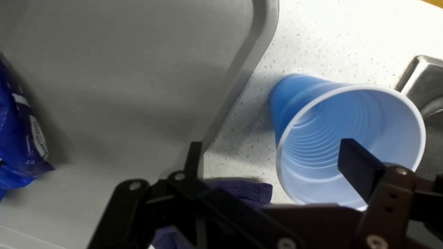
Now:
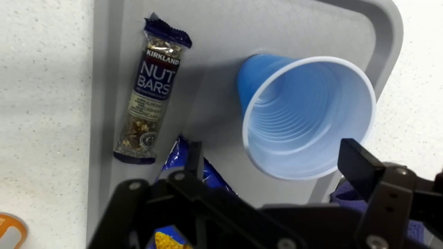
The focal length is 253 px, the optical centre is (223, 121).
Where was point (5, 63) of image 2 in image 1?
out of view
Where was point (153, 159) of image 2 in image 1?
out of view
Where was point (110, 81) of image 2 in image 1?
out of view
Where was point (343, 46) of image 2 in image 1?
[213, 10]
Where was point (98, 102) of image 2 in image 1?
out of view
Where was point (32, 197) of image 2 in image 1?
out of view
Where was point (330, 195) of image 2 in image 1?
hidden
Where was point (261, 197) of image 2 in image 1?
[98, 172]
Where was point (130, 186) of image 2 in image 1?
on the gripper
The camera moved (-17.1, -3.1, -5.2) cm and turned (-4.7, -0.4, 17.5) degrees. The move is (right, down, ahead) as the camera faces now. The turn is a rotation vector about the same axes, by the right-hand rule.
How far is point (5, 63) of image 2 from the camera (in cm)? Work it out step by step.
Match in image 1: out of view, so can't triangulate
Estimated depth ~ 23.7 cm
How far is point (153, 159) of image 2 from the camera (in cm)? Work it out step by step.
Match in image 1: out of view, so can't triangulate
Estimated depth ~ 29.4 cm
